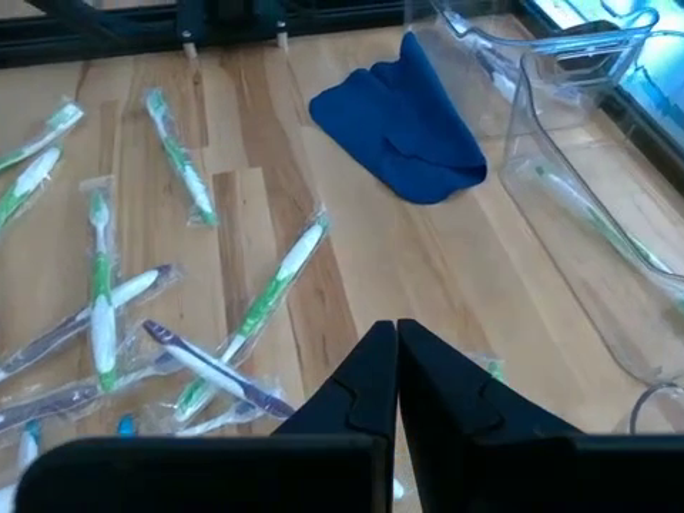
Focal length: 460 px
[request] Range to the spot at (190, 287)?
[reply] 34.2 centimetres
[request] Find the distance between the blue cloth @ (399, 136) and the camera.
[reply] 44.2 centimetres
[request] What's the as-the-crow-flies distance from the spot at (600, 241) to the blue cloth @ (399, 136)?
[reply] 20.1 centimetres
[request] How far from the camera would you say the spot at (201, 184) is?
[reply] 39.7 centimetres
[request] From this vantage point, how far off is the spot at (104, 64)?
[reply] 52.0 centimetres
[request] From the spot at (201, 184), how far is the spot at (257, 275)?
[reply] 10.6 centimetres
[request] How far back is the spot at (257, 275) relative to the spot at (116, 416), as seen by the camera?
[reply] 6.5 centimetres
